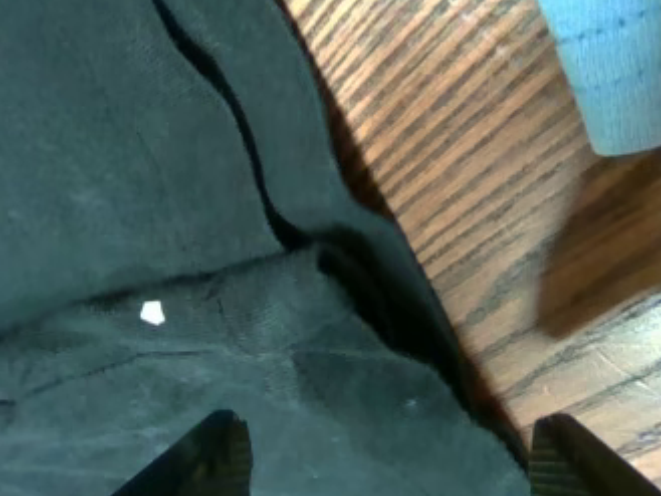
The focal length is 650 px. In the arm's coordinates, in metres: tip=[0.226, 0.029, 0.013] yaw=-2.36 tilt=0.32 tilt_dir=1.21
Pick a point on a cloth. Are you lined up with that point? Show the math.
Cloth: at (43, 161)
Where the gripper would land: (427, 339)
Error right in the picture ≈ -0.076 m
Error up in the picture ≈ 0.022 m
Picture right, in the arm's axes = (cos(yaw), sin(yaw)) = (cos(-2.36), sin(-2.36)) = (-0.710, -0.704)
Picture up, in the arm's axes = (-sin(yaw), cos(yaw)) = (0.704, -0.710)
Move = error right × picture right + error up × picture up = -0.076 × (-0.710, -0.704) + 0.022 × (0.704, -0.710) = (0.069, 0.038) m
New position = tip + move = (0.226, 0.029) + (0.069, 0.038) = (0.295, 0.067) m
Length of the move = √(0.069² + 0.038²) = 0.079 m
Lined up (within 0.02 m)? 0.079 ≥ 0.02, so no
